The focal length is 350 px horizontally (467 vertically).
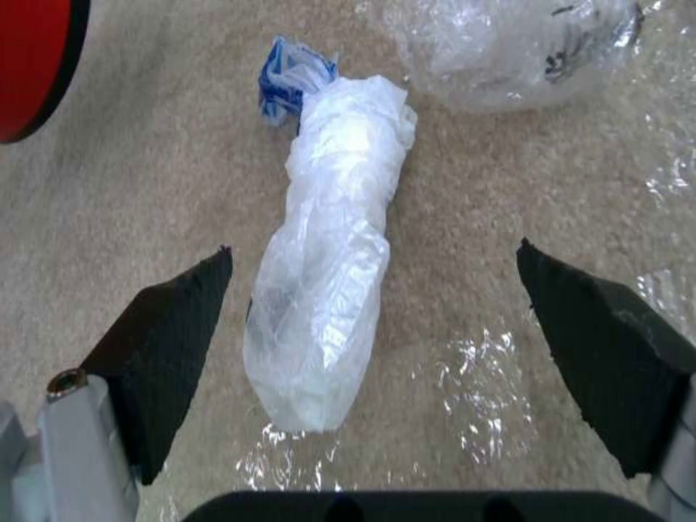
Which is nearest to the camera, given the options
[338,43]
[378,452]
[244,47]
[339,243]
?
[339,243]

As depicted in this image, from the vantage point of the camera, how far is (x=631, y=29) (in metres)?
0.143

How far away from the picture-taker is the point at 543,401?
12.6 cm

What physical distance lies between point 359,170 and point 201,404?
121mm

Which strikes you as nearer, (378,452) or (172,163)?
(378,452)

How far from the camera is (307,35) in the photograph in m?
0.245

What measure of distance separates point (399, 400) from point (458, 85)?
0.358 ft

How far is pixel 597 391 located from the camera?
8.8 cm

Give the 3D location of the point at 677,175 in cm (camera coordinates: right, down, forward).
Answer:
(12.5, -2.6, 13.4)

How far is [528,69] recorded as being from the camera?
0.144 m

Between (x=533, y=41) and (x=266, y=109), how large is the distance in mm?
152

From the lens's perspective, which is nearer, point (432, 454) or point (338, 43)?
point (432, 454)

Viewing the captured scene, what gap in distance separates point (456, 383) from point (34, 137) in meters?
0.437

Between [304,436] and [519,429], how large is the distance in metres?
0.086

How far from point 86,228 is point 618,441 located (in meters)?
0.325

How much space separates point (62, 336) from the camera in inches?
9.30

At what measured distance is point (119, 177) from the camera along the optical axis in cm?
27.3

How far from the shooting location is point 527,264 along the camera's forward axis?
4.58 inches

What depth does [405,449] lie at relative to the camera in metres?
0.138

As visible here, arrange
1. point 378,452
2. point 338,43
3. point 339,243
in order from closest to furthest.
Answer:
1. point 339,243
2. point 378,452
3. point 338,43

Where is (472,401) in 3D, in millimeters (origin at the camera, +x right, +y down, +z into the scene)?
(47, 39, 135)

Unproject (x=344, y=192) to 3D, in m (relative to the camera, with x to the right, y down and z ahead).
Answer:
(-0.002, -0.020, 0.129)

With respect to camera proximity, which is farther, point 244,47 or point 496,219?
point 244,47
